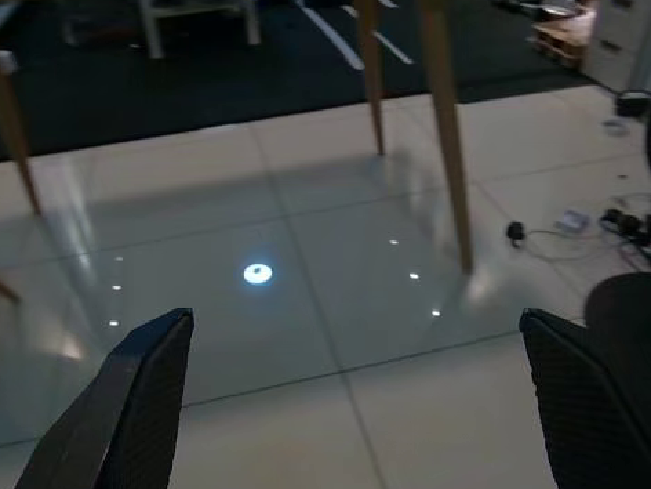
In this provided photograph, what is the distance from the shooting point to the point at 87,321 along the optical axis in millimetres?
1247

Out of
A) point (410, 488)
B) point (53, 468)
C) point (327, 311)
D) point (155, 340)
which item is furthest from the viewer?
point (327, 311)

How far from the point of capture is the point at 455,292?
128.9 centimetres

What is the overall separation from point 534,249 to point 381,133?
61.1 cm

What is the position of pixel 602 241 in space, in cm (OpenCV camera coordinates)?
(68.9, -0.9, 142.4)

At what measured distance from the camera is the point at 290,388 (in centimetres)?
108.0

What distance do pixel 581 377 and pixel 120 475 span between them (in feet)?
0.223

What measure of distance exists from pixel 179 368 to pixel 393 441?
3.089 ft

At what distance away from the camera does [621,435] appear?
0.256ft

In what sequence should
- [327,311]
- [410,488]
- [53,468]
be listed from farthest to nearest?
1. [327,311]
2. [410,488]
3. [53,468]

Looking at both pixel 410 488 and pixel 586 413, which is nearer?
pixel 586 413

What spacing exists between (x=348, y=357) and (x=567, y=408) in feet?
3.505

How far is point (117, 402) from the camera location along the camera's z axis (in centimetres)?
7.4

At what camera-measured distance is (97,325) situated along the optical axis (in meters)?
1.234

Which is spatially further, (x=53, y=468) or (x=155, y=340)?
(x=155, y=340)

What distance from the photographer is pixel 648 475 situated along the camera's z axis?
0.073m

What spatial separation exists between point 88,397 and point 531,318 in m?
0.078

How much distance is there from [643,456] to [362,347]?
110.4 centimetres

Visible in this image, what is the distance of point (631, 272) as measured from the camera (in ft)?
4.244

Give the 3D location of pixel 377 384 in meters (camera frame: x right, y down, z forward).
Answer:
(0.100, 0.271, 1.085)

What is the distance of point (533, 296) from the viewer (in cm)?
127.0

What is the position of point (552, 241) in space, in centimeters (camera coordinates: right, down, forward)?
(56.9, -0.9, 142.9)

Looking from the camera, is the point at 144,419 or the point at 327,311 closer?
the point at 144,419
